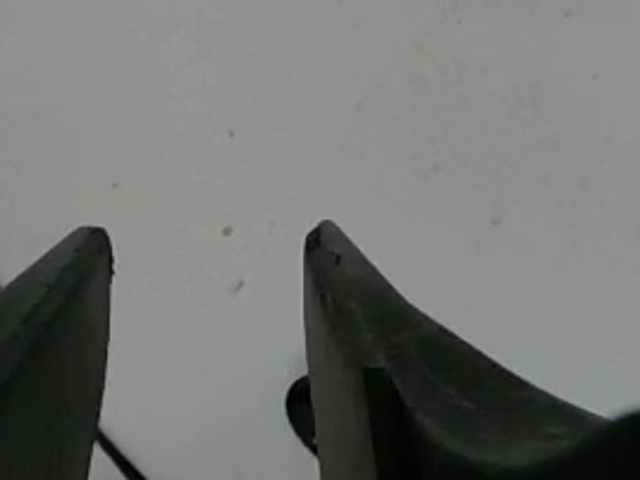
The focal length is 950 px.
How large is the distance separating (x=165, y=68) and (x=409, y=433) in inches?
16.31

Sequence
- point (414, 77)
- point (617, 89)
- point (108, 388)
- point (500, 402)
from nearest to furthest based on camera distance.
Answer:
point (500, 402)
point (617, 89)
point (414, 77)
point (108, 388)

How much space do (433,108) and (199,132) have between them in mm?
119

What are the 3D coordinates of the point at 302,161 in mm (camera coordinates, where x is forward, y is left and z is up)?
(437, 9, 37)

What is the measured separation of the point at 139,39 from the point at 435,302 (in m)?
0.199

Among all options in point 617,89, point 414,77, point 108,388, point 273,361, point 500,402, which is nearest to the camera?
point 500,402

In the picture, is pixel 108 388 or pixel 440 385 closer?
pixel 440 385

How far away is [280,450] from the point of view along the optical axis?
1.470ft

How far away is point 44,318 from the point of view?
10.2 centimetres

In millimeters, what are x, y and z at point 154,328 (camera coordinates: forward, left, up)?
(475, 83, -43)

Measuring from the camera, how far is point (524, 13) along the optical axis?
393mm

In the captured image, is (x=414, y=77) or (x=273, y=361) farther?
(x=273, y=361)

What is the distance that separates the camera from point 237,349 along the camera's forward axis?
456 mm

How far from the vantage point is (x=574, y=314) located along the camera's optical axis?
0.391 m

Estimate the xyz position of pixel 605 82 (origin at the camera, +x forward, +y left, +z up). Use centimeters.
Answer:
(38.1, -11.3, 6.3)

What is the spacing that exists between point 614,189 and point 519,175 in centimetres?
3.8

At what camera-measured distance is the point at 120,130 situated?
1.568ft

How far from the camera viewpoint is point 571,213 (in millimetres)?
389

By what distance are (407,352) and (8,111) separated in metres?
0.459

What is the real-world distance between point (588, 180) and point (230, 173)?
0.164m

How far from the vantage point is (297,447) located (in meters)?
0.445

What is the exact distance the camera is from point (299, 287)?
0.442 metres
